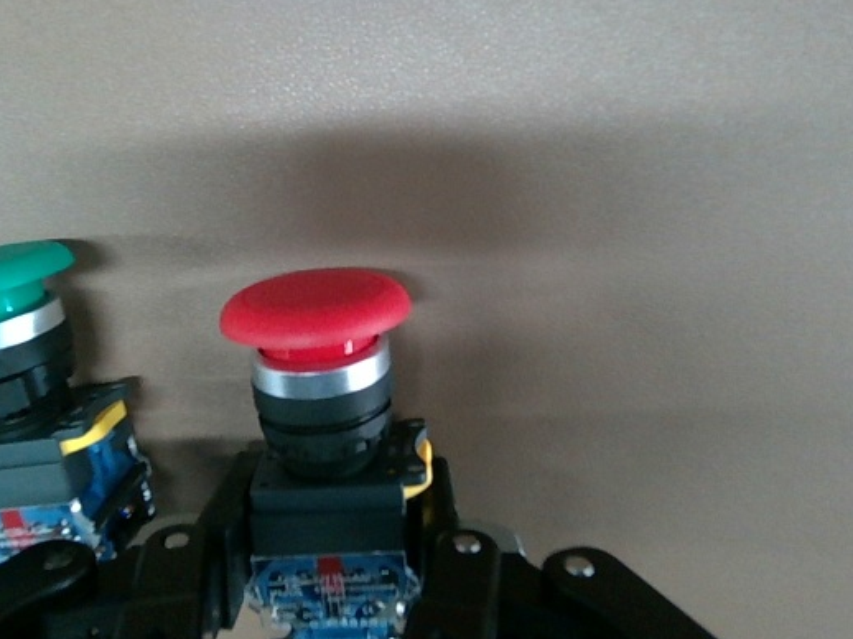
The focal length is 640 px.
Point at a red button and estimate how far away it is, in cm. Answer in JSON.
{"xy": [321, 313], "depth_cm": 12.3}
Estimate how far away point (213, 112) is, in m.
0.14
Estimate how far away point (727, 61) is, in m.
0.13
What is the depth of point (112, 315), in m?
0.16
